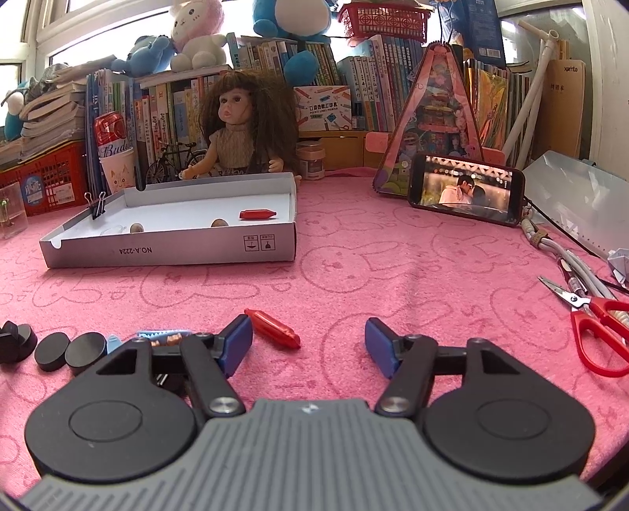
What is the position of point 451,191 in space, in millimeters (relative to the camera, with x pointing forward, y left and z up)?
(367, -194, 82)

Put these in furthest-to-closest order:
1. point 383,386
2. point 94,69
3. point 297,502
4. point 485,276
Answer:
point 94,69 → point 485,276 → point 383,386 → point 297,502

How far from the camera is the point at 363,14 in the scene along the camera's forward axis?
19.61 inches

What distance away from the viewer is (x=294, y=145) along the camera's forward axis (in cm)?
49.9

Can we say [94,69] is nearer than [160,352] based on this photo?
No

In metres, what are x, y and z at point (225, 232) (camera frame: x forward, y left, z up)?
(0.241, 0.073, 0.015)

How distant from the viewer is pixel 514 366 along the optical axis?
64 mm

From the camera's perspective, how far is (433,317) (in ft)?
0.605

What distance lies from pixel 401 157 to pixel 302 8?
44.4 centimetres

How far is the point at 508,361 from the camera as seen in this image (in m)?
0.068

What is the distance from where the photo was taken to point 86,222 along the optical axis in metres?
0.325

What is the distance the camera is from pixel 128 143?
0.490 m

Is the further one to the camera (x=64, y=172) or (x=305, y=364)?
(x=64, y=172)

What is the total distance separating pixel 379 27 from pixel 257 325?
67.9cm

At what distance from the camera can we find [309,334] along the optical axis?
176 mm

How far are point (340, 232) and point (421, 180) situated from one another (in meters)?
0.164

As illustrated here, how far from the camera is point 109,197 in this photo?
38.6 cm

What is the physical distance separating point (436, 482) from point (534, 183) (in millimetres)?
545

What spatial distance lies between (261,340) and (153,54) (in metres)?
0.678

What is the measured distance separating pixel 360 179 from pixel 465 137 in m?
0.235

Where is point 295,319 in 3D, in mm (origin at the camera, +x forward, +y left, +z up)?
(190, 11, -45)

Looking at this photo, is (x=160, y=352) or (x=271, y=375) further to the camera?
(x=271, y=375)

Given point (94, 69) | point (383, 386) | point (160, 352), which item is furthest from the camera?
point (94, 69)
